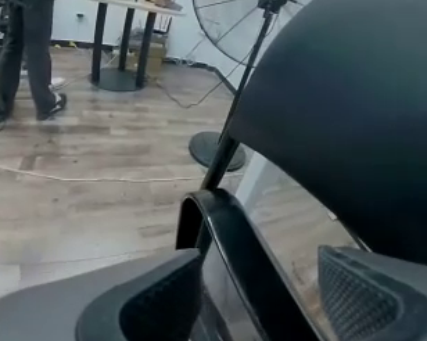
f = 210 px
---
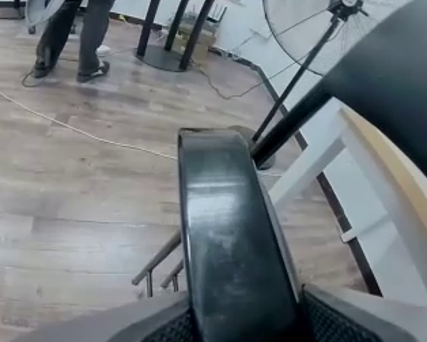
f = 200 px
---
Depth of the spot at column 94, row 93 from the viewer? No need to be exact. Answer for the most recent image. 1.3m.
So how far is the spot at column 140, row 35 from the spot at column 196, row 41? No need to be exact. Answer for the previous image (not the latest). 0.8m.
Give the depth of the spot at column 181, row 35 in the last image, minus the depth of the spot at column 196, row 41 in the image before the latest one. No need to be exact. -0.4m.
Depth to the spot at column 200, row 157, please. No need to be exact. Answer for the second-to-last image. 1.4m.
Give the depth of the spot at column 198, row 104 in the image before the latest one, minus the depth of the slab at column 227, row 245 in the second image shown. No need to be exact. 1.9m.
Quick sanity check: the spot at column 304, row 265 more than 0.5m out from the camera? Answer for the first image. Yes.
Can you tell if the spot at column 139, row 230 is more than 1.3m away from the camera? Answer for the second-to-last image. No.
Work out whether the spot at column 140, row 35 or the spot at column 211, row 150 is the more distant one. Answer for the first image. The spot at column 140, row 35.
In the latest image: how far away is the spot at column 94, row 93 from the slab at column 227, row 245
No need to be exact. 1.5m.
